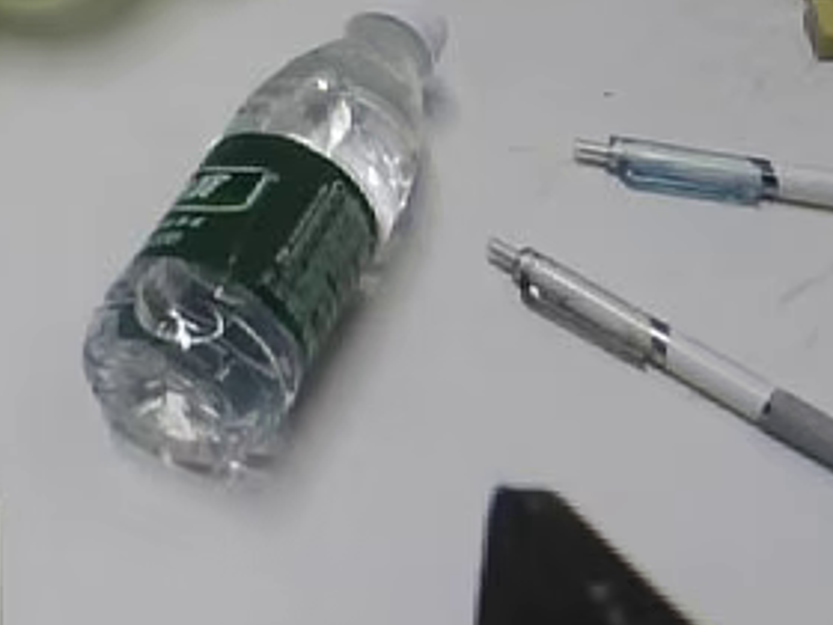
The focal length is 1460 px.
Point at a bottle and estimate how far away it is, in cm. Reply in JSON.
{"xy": [215, 319], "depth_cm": 37.7}
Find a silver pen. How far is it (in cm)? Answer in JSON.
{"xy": [551, 290], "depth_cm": 43.6}
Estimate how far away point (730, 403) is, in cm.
41.0
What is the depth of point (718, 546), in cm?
38.4
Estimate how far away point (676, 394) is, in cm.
41.7
